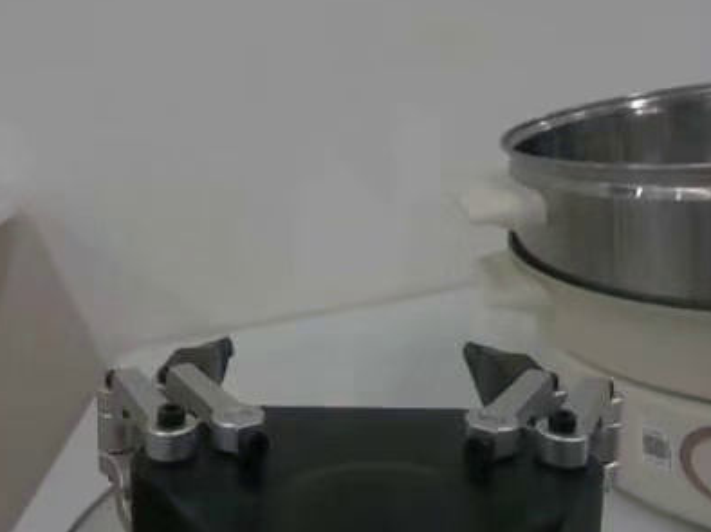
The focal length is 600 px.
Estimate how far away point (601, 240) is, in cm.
33.0
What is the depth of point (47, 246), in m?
0.708
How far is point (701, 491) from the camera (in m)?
0.333
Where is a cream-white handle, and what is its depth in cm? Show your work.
Position in the image: (498, 202)
Edges: (459, 200), (544, 200)
Size in pixels = 544 - 459 = 85 px
True size ≈ 5.5 cm
Depth = focal length * true size / size in pixels = 600 * 5.5 / 85 = 38.8 cm
